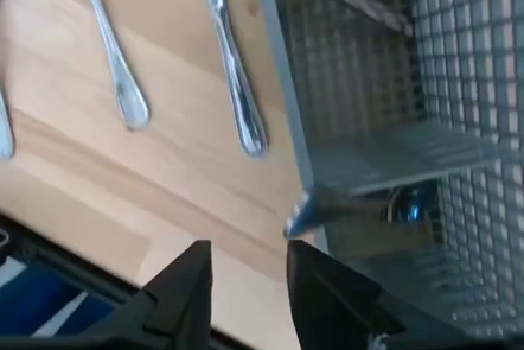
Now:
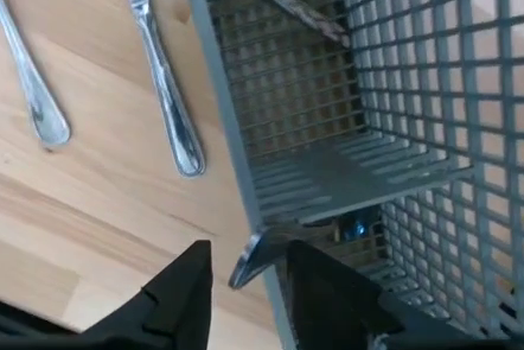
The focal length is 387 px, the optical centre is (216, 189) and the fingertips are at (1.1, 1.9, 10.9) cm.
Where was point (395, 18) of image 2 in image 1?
[456, 7]
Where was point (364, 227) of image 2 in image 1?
[419, 211]
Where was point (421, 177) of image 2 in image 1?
[470, 157]
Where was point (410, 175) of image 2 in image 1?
[460, 155]
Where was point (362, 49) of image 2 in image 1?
[424, 37]
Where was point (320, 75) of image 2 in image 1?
[382, 63]
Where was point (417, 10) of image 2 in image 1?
out of view
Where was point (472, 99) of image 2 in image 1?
[523, 84]
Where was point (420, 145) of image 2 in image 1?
[475, 130]
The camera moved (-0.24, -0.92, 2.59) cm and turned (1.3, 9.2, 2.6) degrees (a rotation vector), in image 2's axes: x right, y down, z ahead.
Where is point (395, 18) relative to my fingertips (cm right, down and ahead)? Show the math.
Same point in image 1: (456, 7)
Lens distortion: small
Corrected for the turn = (456, 7) rotated by (-1.3, -9.2, -2.6) degrees = (368, 23)
Parallax in x = 368 − 395 = -27 px
Pixels from centre = 368 − 216 = 152 px
Depth = (focal length × move right − pixels from centre × move ahead) / parallax = (387 × (-0.24) − 152 × 2.59) / (-27) = (-92.88 − 393.68) / (-27) = -486.56 / (-27) = 18.0 cm
Right of the camera = (x − centre x) × depth / focal length = (395 − 216) × 18.0 / 387 = 8.3 cm
Down from the camera = (y − centre y) × depth / focal length = (18 − 189) × 18.0 / 387 = -8.0 cm
Offset = (right, down, depth) − fingertips = (8.3, -8.0, 18.0) − (1.1, 1.9, 10.9) = (7.2, -9.9, 7.1) cm
Between the fingers? no
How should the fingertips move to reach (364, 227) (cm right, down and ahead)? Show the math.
Same point in image 1: (419, 211)
Lens distortion: small
Corrected for the turn = (419, 211) rotated by (-1.3, -9.2, -2.6) degrees = (346, 211)
Parallax in x = 346 − 364 = -18 px
Pixels from centre = 346 − 216 = 130 px
Depth = (focal length × move right − pixels from centre × move ahead) / parallax = (387 × (-0.24) − 130 × 2.59) / (-18) = (-92.88 − 336.7) / (-18) = -429.58 / (-18) = 23.9 cm
Right of the camera = (x − centre x) × depth / focal length = (364 − 216) × 23.9 / 387 = 9.1 cm
Down from the camera = (y − centre y) × depth / focal length = (227 − 189) × 23.9 / 387 = 2.3 cm
Offset = (right, down, depth) − fingertips = (9.1, 2.3, 23.9) − (1.1, 1.9, 10.9) = (8.0, 0.4, 13.0) cm
Between the fingers? no
